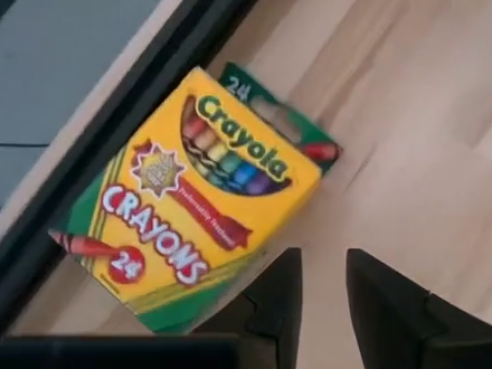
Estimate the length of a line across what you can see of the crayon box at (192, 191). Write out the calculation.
True span ≈ 7.4 cm
Edge pixels: (130, 137), (259, 250)
Span in the image = sqrt((259 - 130)^2 + (250 - 137)^2) = 171 px
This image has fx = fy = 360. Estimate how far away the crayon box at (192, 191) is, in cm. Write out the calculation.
Depth = focal length * true span / span in the image = 360 * 7.4 / 171 = 15.6 cm
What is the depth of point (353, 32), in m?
0.185
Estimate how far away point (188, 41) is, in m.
0.170
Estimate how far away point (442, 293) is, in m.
0.173
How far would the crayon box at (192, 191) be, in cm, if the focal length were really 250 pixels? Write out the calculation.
Depth = focal length * true span / span in the image = 250 * 7.4 / 171 = 10.8 cm
